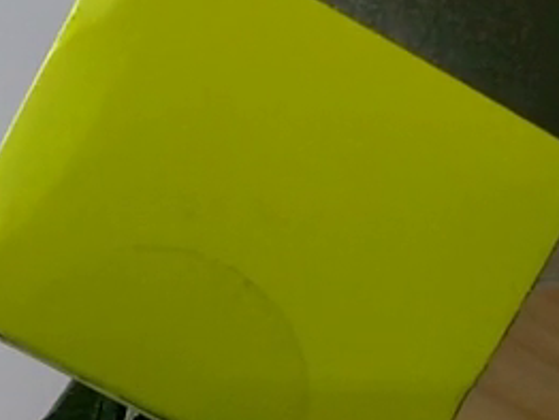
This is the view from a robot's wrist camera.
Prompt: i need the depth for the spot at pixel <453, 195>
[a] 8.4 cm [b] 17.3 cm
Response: [a]

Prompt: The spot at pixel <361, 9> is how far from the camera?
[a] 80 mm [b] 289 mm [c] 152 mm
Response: [a]

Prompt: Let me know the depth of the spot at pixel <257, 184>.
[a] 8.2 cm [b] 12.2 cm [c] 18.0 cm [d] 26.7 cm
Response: [a]

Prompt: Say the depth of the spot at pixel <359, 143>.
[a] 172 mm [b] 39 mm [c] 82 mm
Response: [c]

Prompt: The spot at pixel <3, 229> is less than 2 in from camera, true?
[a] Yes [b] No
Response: [b]

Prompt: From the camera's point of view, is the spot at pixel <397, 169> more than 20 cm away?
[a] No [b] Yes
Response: [a]

